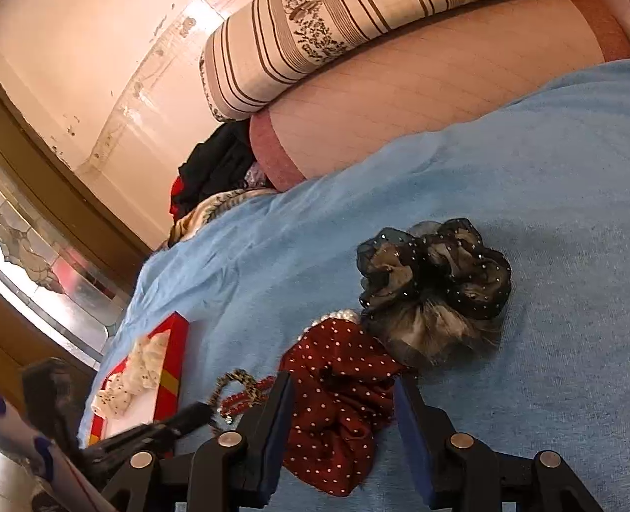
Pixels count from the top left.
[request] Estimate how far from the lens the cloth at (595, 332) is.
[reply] 11.3cm
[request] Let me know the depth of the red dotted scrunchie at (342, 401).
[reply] 14.8cm
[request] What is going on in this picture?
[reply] A tilted view of a bed shows scrunchies and beaded pieces on a blue cover, with a red-edged box to the left, rolled bedding behind and dark gripper fingers in front.
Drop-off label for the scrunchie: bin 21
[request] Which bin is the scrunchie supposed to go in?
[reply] Bin 21
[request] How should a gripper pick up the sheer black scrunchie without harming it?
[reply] Pinch a thick gathered part gently and lift slowly so the delicate sheer fabric doesn't snag.
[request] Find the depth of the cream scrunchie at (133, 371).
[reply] 36.8cm
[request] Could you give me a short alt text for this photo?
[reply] Black gripper jaws reach toward hair accessories lying on a blue bed cover.
